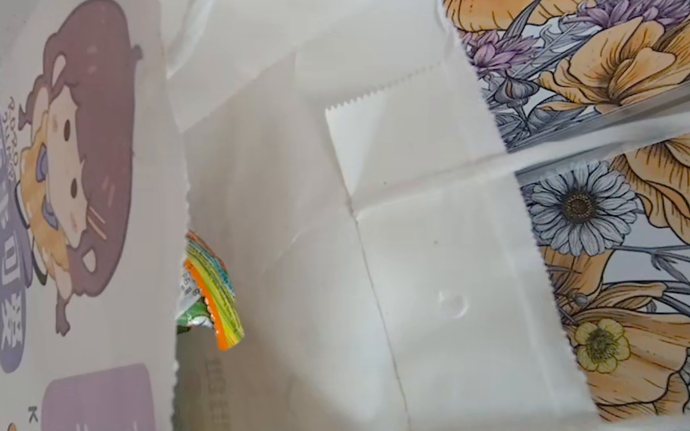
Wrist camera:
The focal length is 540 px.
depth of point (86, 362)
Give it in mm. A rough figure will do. 105 mm
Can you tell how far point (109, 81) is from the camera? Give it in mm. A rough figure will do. 104 mm
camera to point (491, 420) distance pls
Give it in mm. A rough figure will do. 191 mm
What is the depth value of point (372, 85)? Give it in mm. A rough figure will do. 213 mm
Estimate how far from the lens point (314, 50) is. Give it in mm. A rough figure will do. 217 mm
